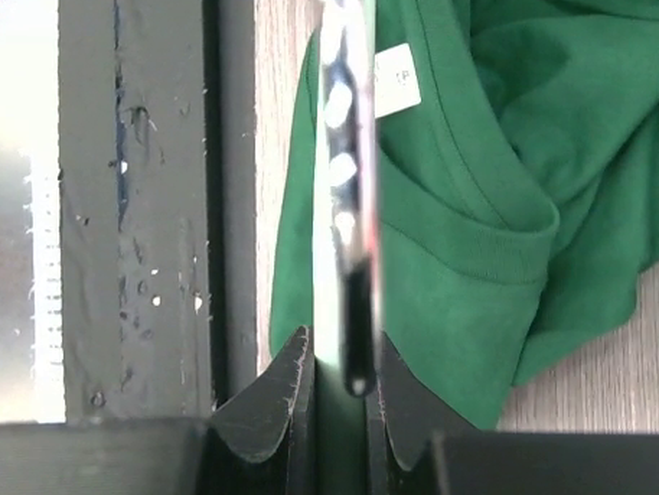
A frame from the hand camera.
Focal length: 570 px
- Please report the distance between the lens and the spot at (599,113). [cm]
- about 25 centimetres
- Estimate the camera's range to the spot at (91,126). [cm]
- about 37 centimetres
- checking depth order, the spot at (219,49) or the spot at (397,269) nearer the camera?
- the spot at (397,269)
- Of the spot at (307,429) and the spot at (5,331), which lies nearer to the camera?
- the spot at (307,429)
